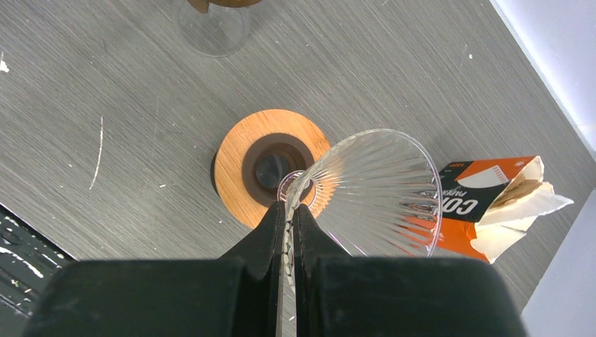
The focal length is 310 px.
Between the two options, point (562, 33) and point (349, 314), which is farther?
point (562, 33)

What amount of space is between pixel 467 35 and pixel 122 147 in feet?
1.802

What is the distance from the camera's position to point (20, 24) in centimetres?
30.7

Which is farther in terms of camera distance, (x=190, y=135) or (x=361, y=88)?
(x=361, y=88)

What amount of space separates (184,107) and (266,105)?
10.0 centimetres

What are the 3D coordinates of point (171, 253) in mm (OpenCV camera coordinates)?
(-142, 94, 351)

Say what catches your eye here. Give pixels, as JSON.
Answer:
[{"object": "clear ribbed dripper", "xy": [373, 189]}]

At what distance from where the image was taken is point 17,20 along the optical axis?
1.004 ft

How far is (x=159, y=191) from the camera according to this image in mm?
348

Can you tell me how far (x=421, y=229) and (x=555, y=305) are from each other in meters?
0.593

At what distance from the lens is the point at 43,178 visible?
311 mm

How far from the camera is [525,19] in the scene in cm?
53.6

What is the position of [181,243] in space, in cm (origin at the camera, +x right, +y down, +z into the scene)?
(-13.2, 8.3, 35.4)

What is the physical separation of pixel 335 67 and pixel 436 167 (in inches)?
8.80

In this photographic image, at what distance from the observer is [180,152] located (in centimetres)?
35.5

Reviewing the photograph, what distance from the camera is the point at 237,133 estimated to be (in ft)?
0.770

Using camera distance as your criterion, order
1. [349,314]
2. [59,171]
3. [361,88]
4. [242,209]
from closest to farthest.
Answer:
[349,314], [242,209], [59,171], [361,88]

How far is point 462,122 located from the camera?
0.499 meters
